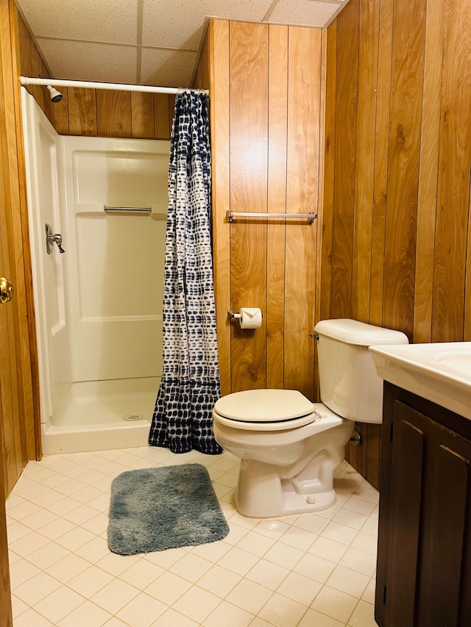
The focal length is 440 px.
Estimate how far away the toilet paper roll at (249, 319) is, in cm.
224.6
